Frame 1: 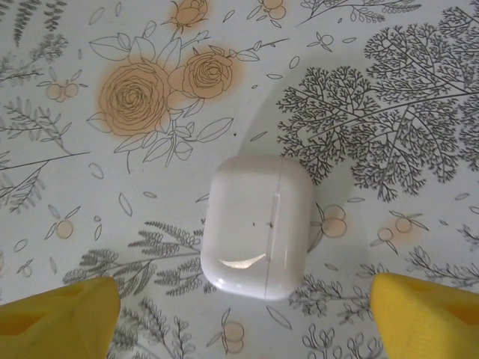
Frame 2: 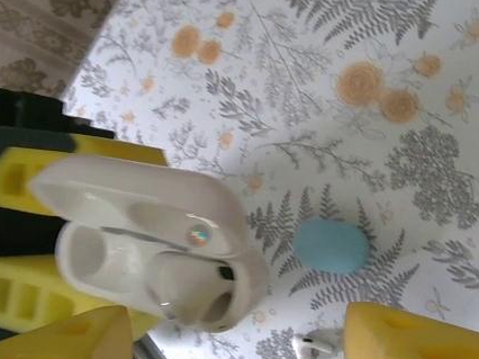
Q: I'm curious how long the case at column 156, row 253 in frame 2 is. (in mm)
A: 58
